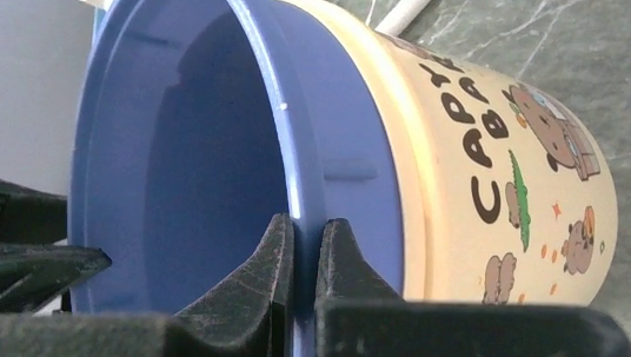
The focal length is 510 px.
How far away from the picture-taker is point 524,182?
0.22 metres

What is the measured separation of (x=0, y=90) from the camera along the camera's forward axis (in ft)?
2.63

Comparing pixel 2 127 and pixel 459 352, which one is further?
pixel 2 127

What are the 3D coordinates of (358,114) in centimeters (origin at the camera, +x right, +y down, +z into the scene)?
(1.4, -2.1, 16.8)

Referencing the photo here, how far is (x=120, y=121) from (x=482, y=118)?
207mm

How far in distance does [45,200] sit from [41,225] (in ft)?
0.06

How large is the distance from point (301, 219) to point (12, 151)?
854mm

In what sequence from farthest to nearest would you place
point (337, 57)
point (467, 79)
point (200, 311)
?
point (467, 79)
point (337, 57)
point (200, 311)

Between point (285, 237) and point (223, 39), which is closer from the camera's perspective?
point (285, 237)

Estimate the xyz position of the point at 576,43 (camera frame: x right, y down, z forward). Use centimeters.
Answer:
(24.6, -12.7, 46.5)

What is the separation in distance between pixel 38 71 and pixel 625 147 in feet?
2.75

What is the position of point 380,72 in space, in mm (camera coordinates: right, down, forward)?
(24, -38, 182)

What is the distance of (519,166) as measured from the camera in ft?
0.72

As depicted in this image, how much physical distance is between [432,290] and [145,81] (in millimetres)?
207

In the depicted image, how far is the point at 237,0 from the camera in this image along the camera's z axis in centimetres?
15.9

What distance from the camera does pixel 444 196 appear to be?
175mm

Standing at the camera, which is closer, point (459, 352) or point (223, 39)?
point (459, 352)

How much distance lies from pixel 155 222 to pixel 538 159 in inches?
8.95

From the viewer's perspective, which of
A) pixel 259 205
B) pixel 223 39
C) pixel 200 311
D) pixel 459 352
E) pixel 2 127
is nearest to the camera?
pixel 459 352

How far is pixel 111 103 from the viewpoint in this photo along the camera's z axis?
298 mm

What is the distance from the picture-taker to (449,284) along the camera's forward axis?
0.18 m

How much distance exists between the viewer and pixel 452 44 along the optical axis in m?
0.54

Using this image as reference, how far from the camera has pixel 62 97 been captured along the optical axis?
87.8cm
